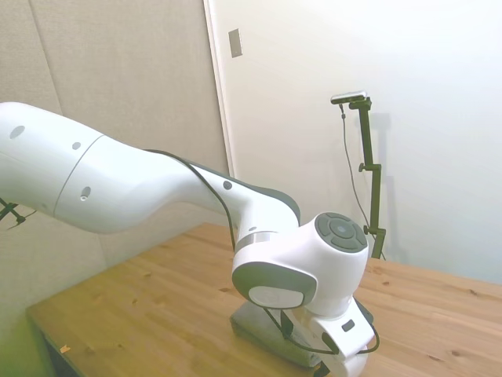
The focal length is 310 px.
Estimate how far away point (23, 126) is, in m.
0.305
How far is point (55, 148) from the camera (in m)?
0.308
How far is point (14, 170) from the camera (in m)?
0.301
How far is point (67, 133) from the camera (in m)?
0.320
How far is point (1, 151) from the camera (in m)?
0.297
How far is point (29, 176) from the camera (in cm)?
30.3
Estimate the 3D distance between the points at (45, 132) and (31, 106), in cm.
4.6
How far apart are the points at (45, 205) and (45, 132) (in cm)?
7.5
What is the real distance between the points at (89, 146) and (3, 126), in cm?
7.6
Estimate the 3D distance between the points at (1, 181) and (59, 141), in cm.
6.6
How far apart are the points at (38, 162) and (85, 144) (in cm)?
4.6
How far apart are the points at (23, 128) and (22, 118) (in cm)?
1.2
